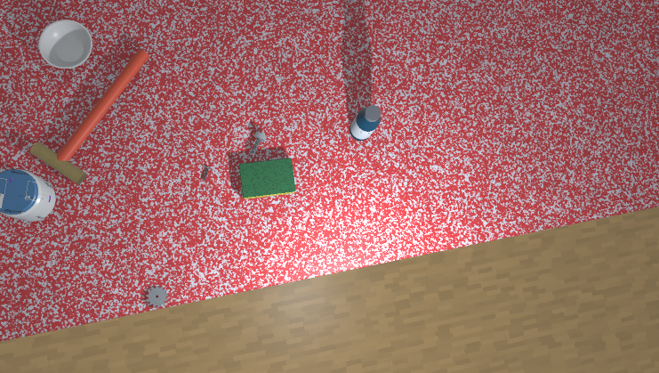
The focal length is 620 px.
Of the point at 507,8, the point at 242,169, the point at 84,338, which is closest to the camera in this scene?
the point at 242,169

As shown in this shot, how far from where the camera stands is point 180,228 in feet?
4.054

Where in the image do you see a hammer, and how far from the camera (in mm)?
(88, 124), 1219 mm

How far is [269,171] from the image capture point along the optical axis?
124.9cm

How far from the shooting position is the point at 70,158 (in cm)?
121.7

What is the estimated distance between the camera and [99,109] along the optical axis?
1.225m

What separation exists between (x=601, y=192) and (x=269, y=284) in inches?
29.52

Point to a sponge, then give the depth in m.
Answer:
[267,178], 1.247 m

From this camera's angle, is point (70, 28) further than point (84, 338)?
No

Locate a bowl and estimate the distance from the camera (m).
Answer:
(65,44), 1.258 m

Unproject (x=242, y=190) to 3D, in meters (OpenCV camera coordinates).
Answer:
(-0.174, 0.007, 1.237)

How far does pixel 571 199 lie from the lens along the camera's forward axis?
1354 millimetres

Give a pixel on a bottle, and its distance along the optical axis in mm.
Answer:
(365, 123), 1203 mm

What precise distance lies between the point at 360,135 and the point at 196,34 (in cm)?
40.6

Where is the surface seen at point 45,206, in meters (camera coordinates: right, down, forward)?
(-0.533, 0.038, 1.163)

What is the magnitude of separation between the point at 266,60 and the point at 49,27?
43.3 cm

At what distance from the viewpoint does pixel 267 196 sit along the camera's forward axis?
4.146ft

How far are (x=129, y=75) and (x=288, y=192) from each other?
1.302 ft

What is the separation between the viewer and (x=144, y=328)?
187.3 cm

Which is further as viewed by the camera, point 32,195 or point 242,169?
point 242,169

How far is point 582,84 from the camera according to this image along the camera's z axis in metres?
1.399
